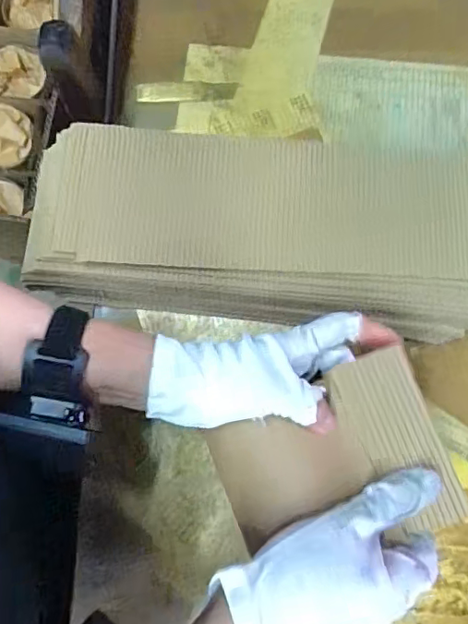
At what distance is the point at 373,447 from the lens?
0.352 m

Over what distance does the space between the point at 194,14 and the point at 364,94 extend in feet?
0.657

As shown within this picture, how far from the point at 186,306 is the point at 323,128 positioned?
8.93 inches

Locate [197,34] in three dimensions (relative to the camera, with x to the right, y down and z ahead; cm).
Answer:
(-3.9, -29.5, 52.7)

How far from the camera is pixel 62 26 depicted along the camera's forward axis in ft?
1.262

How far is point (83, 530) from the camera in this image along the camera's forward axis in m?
0.431

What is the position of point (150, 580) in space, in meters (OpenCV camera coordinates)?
(-0.066, 0.214, 0.433)

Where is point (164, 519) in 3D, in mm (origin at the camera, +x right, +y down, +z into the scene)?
(-57, 170, 441)

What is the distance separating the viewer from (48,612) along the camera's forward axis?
348 mm

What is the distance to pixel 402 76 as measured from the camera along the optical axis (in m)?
0.500

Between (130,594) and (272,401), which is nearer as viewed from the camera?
(272,401)

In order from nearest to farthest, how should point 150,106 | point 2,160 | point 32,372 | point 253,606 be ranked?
point 253,606 → point 32,372 → point 150,106 → point 2,160

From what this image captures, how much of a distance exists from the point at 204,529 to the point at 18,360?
0.220 m

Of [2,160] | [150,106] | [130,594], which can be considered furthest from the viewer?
[2,160]

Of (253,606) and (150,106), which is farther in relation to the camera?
(150,106)

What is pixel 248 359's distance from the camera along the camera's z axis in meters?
0.333

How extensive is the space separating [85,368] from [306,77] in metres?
0.362

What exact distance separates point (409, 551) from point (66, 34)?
1.406 feet

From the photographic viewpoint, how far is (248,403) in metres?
0.325

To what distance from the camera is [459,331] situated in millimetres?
433

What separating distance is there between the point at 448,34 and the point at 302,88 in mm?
178

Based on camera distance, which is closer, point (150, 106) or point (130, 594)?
point (130, 594)

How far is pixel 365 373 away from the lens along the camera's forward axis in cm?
35.2
